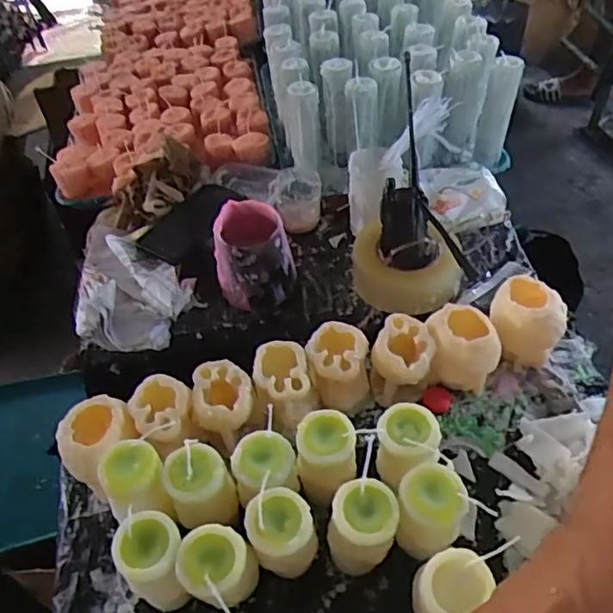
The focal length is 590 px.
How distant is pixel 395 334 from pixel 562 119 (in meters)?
2.179

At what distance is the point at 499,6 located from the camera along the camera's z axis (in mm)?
2542

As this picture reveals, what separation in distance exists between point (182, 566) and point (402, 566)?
0.671 feet

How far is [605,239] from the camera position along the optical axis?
1.958 meters

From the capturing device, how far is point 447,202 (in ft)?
2.635

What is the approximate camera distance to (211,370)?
23.63 inches

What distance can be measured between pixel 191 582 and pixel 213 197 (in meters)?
0.596

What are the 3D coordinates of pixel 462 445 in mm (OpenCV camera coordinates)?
(161, 144, 611)

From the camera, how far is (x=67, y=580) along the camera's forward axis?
1.797 feet

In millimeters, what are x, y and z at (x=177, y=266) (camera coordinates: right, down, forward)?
(-167, -52, 769)

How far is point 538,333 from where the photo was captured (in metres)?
0.618

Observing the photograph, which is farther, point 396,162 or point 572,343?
point 396,162

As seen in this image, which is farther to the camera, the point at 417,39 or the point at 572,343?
the point at 417,39

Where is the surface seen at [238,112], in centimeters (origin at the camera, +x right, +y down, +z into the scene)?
(-11.7, -33.5, 102.0)

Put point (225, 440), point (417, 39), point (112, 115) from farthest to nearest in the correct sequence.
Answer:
point (112, 115), point (417, 39), point (225, 440)

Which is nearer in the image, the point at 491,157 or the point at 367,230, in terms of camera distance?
the point at 367,230

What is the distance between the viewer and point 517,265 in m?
0.774

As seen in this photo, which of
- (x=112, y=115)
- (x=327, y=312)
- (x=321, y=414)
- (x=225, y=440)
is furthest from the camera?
(x=112, y=115)

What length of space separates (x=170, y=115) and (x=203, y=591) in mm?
834

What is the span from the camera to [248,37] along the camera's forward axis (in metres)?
1.308

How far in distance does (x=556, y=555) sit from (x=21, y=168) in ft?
6.446

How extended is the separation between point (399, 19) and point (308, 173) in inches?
12.21

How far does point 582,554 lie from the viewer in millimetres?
267
